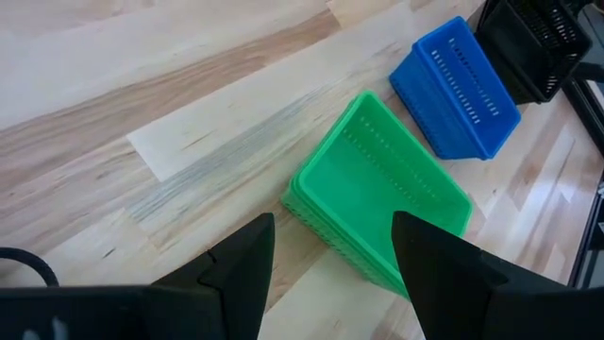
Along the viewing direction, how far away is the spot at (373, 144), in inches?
It's 11.5 inches away.

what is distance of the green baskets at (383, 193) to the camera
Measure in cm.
Its depth is about 31.7 centimetres.

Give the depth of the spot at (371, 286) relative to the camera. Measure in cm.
It's about 29.6 centimetres away.

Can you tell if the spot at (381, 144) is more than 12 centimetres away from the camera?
yes

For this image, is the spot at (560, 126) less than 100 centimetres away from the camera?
yes

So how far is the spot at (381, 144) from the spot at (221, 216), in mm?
My estimate is 159 millimetres.

